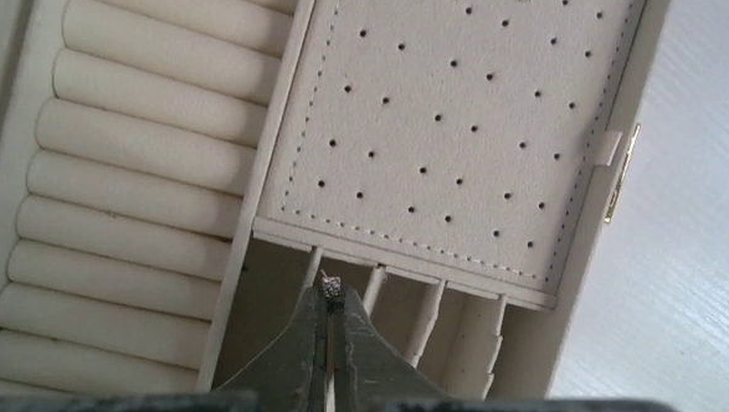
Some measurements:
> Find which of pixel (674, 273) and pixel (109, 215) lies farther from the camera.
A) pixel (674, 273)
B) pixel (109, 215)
A
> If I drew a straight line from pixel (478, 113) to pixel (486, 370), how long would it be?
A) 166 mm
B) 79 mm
B
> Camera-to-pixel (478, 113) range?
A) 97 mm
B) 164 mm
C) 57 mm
B
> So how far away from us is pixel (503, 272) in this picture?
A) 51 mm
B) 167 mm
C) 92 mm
B
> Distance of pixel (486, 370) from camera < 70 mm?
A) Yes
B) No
B
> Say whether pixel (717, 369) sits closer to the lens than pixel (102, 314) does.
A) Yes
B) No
B
